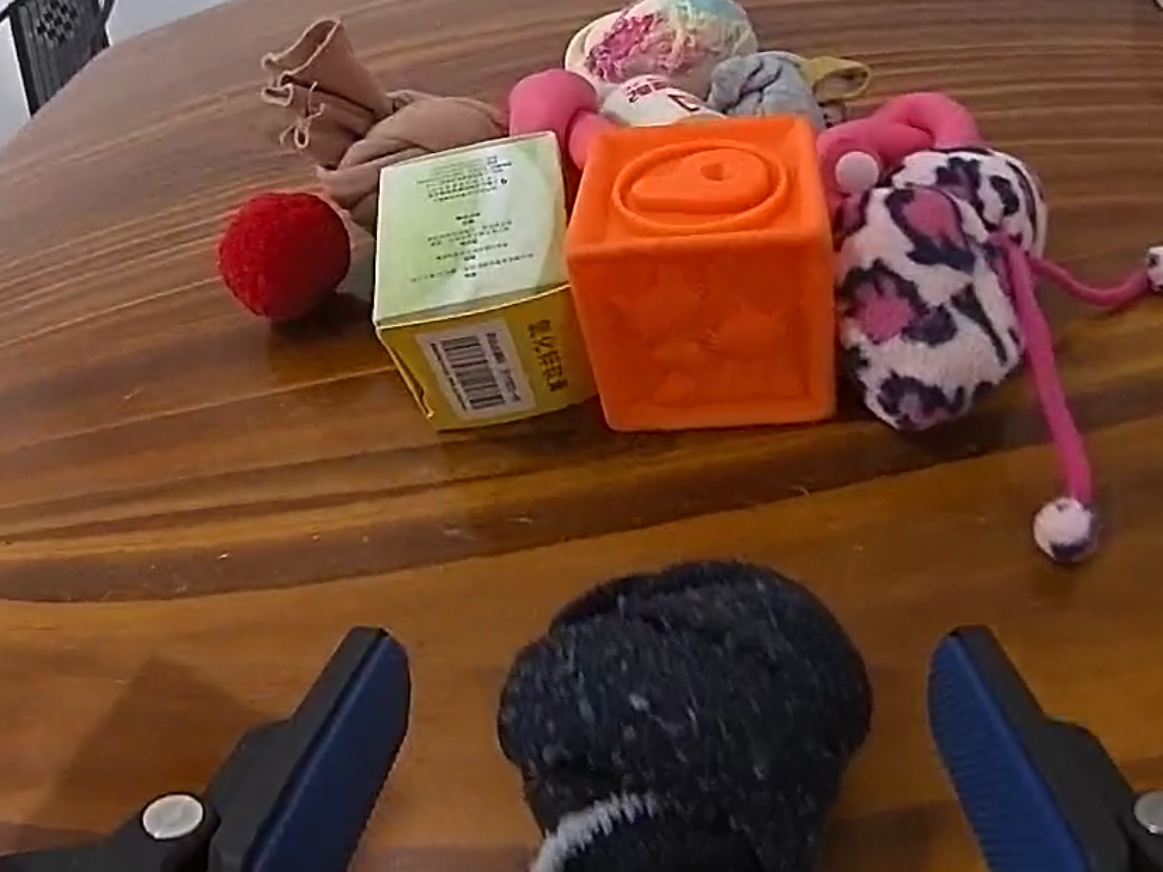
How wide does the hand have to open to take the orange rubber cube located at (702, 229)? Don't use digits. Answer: Five centimetres.
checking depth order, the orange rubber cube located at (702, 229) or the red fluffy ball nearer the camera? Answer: The orange rubber cube.
